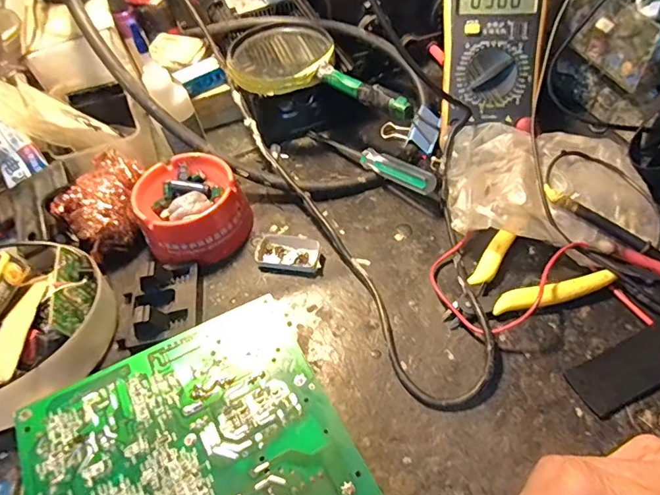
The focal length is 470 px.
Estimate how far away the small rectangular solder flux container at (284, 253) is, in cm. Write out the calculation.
Edge pixels: (254, 250), (323, 259)
Physical size across the view ≈ 5.5 cm
Size in pixels = √((323 − 254)² + (259 − 250)²) = 70 px
Depth = focal length × physical size ÷ size in pixels = 470 × 5.5 ÷ 70 = 36.9 cm
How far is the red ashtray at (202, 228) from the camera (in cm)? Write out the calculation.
Edge pixels: (132, 209), (252, 209)
Physical size across the view ≈ 9.7 cm
Size in pixels = 252 − 132 = 120 px
Depth = focal length × physical size ÷ size in pixels = 470 × 9.7 ÷ 120 = 38.0 cm
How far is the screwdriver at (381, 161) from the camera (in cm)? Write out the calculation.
Edge pixels: (308, 135), (437, 188)
Physical size across the view ≈ 12.5 cm
Size in pixels = √((437 − 308)² + (188 − 135)²) = 139 px
Depth = focal length × physical size ÷ size in pixels = 470 × 12.5 ÷ 139 = 42.3 cm
